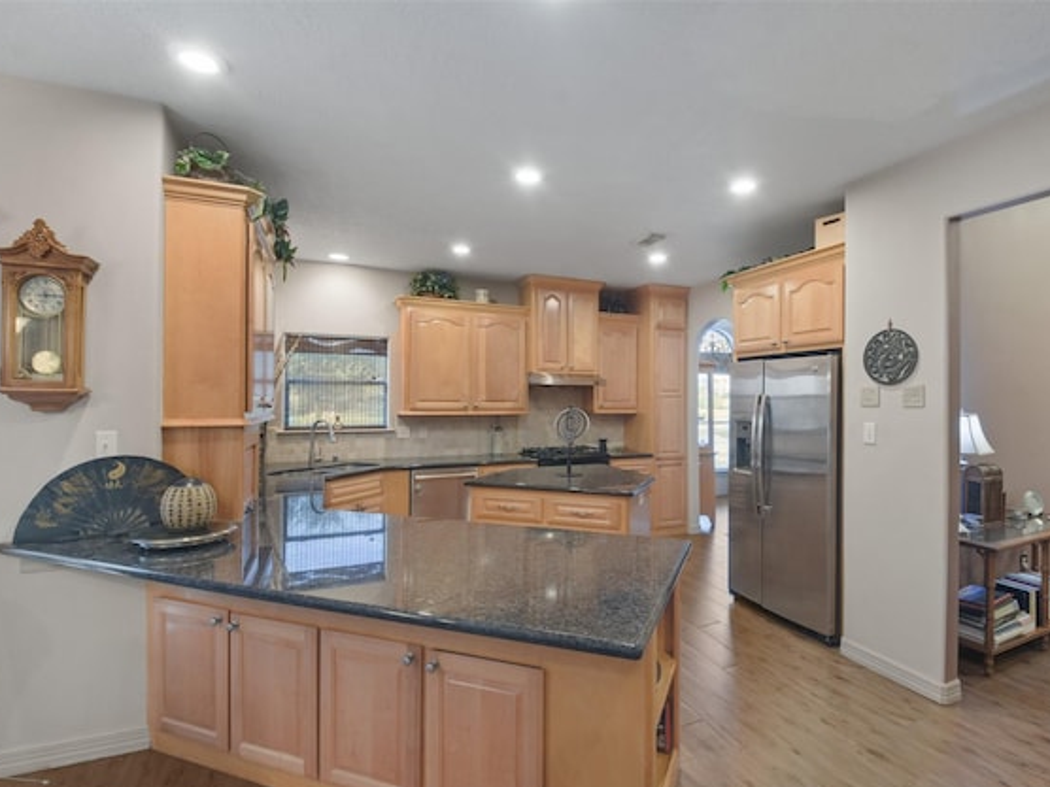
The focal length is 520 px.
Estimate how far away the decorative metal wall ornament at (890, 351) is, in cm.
266.8
